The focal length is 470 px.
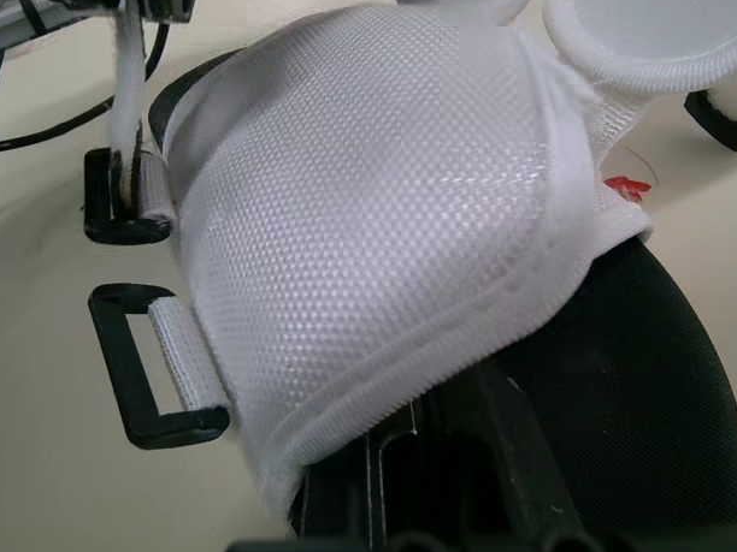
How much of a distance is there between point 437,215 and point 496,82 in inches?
0.86

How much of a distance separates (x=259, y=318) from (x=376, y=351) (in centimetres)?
1.7

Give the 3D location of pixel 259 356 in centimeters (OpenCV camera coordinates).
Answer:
(-1.5, 1.1, 6.4)

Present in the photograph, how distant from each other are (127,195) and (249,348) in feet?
0.15

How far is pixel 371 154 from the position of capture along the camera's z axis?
6.9cm

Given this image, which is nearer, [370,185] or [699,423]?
[370,185]

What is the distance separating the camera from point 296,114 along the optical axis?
8.1 centimetres

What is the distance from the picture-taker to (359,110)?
0.239ft

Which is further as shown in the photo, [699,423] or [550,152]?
[699,423]

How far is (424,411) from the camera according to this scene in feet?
0.22

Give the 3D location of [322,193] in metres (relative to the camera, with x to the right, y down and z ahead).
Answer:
(-0.007, -0.012, 0.067)

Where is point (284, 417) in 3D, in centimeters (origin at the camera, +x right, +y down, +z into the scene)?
(-1.1, 1.9, 6.3)

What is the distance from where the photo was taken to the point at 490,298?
0.06m

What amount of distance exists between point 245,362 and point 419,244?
0.101 ft

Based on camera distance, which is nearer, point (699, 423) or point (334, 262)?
point (334, 262)

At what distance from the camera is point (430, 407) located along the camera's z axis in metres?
0.07

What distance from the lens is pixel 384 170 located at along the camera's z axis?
0.217 feet

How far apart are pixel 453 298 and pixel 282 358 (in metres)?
0.02

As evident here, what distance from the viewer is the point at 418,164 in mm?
65

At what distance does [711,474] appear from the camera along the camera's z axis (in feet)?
0.27

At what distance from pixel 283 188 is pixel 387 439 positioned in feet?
0.13
